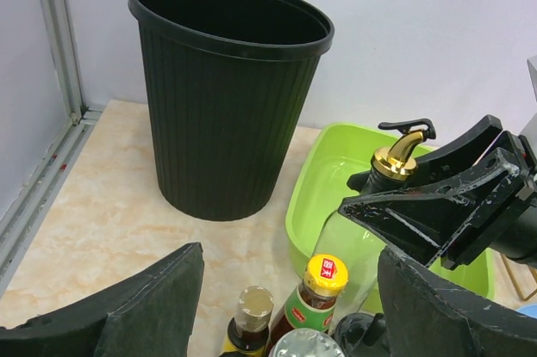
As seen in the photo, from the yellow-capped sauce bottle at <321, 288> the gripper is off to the left.
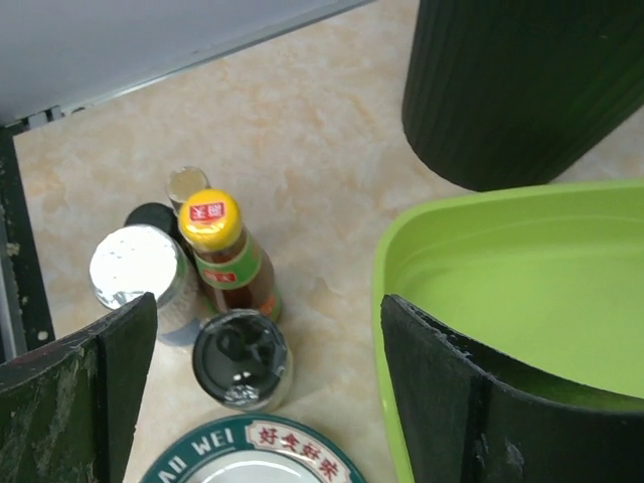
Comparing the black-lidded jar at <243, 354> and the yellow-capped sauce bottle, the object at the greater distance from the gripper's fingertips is the black-lidded jar.
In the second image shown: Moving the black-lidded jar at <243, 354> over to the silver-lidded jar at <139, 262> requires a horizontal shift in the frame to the left.
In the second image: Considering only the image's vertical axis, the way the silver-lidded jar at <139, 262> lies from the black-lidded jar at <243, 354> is up.
